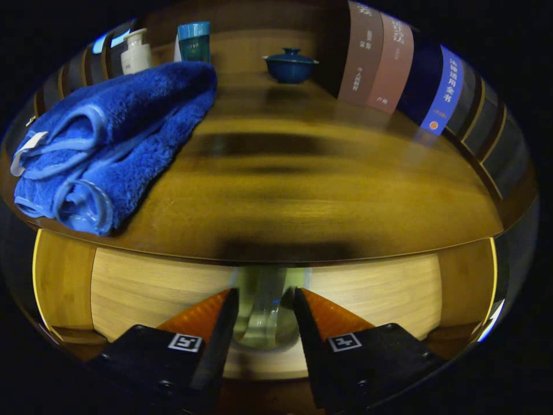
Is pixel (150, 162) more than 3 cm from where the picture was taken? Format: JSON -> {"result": true}
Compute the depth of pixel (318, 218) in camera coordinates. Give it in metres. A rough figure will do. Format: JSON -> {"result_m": 0.09}
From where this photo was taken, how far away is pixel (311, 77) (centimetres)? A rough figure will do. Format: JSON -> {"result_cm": 23}
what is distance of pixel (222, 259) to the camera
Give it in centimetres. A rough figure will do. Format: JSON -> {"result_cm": 7}
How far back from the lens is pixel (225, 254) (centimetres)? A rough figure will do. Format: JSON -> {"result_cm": 7}
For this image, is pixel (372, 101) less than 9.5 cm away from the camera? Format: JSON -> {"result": false}
